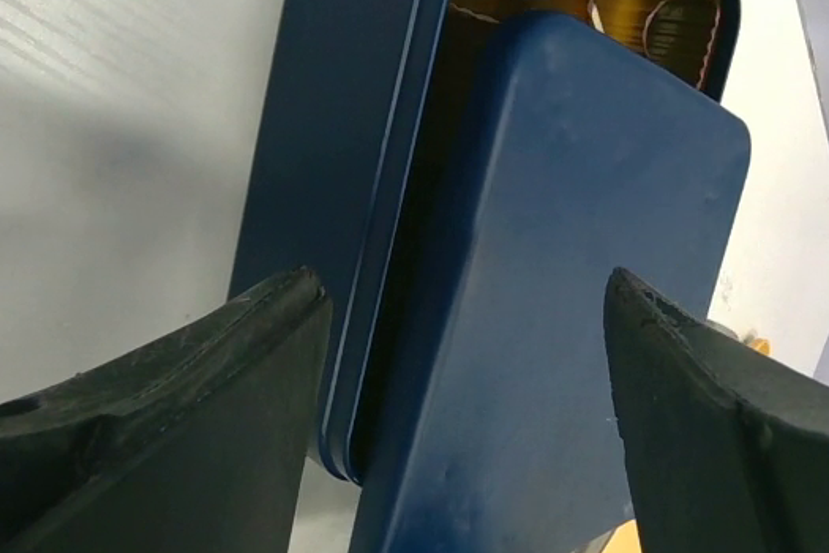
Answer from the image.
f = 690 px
> Is the blue lid @ (596, 174) left or right of the robot hand? Tell me briefly.
Should be right.
> How much more must the gripper move forward for its fingers to be level with the blue lid @ (596, 174), in cm? Tell me briefly.
5.0 centimeters.
